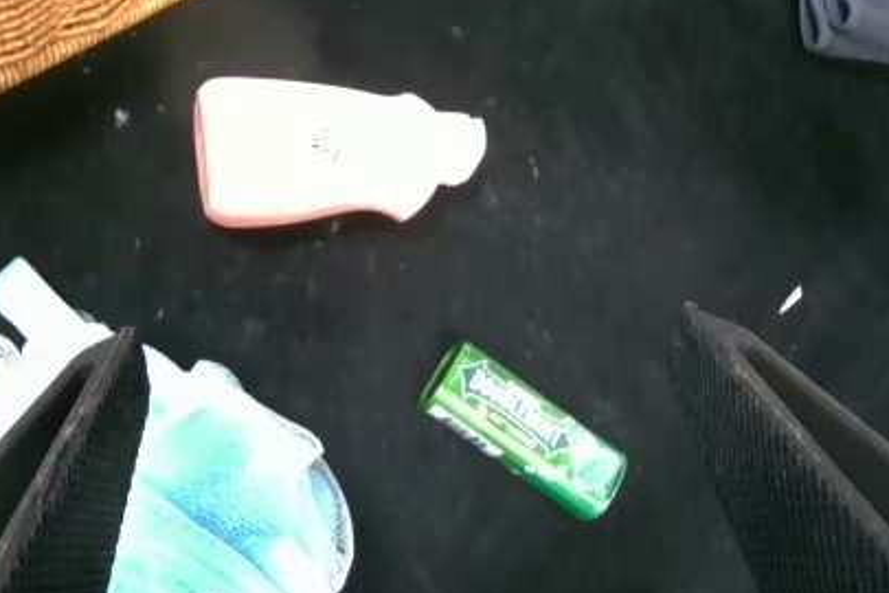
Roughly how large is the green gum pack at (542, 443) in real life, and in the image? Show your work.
Physical size ≈ 8.3 cm
Endpoints: (438, 371), (614, 493)
Size in pixels = √((614 − 438)² + (493 − 371)²) = 214 px
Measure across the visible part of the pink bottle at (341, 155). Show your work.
Physical size ≈ 4.6 cm
Endpoints: (341, 88), (341, 211)
Size in pixels = 211 − 88 = 123 px
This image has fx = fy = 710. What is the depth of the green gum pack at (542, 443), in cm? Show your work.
Distance = focal length × physical size ÷ size in pixels = 710 × 8.3 ÷ 214 = 27.5 cm
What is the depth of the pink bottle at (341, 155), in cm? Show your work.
Distance = focal length × physical size ÷ size in pixels = 710 × 4.6 ÷ 123 = 26.6 cm
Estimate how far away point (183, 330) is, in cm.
25.4
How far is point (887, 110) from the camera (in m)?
0.397
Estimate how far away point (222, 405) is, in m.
0.161
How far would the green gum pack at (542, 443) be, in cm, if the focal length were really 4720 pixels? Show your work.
Distance = focal length × physical size ÷ size in pixels = 4720 × 8.3 ÷ 214 = 183.1 cm
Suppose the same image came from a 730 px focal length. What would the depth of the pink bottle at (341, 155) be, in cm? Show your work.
Distance = focal length × physical size ÷ size in pixels = 730 × 4.6 ÷ 123 = 27.3 cm
